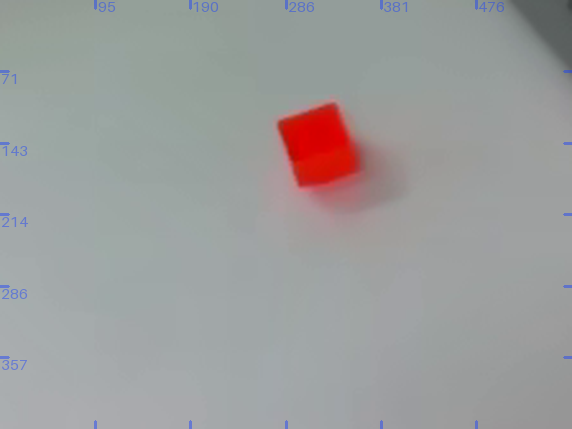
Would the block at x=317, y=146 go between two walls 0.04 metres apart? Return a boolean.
True
